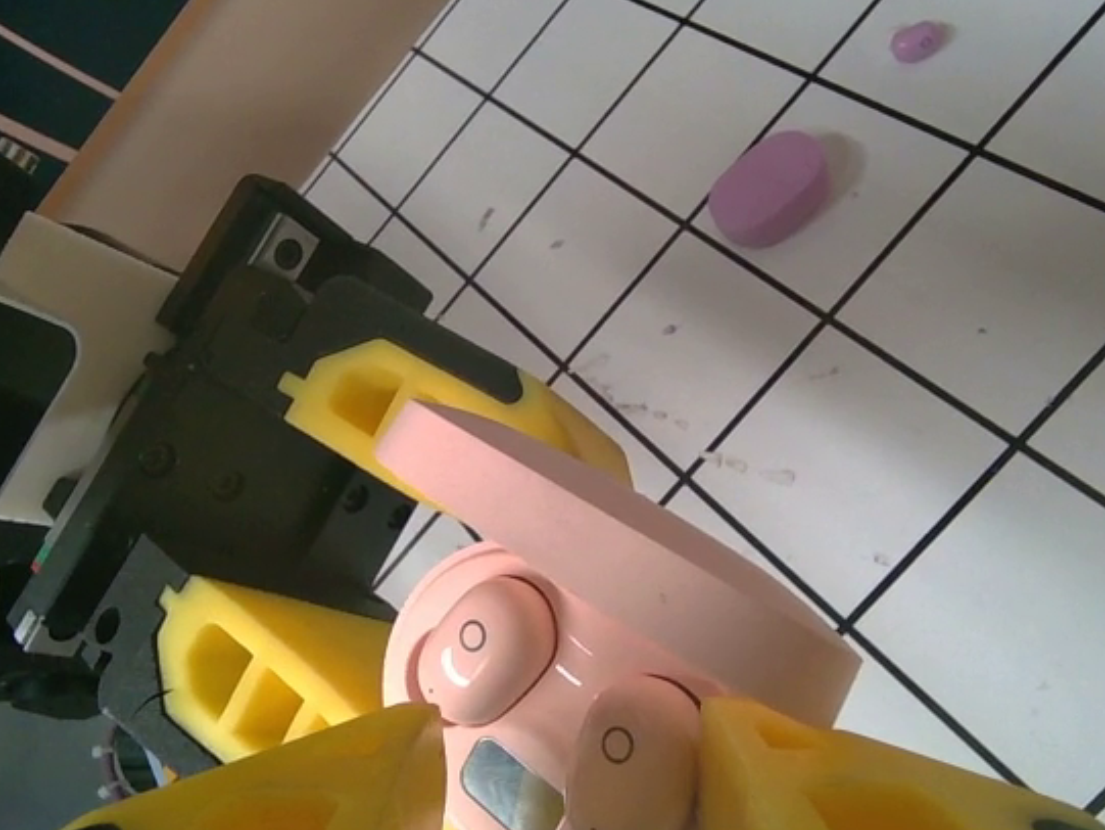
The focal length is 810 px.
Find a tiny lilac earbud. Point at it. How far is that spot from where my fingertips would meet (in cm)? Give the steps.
Where the fingertips would meet: at (572, 741), depth ≈ 9.3 cm
Tiny lilac earbud: at (918, 39), depth ≈ 38.8 cm
Forward = object depth − fingertip depth = 38.8 − 9.3 = 29.5 cm
Right of the fingertips ≈ 17.4 cm
Down from the fingertips ≈ -23.0 cm
Distance = √(forward² + right² + down²) = √(29.5² + 17.4² + (-23.0)²) = 41.3 cm
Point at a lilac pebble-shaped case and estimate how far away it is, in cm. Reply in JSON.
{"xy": [771, 185], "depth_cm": 38.7}
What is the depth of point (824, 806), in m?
0.068
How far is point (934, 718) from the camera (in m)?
0.306
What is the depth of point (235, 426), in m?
0.147
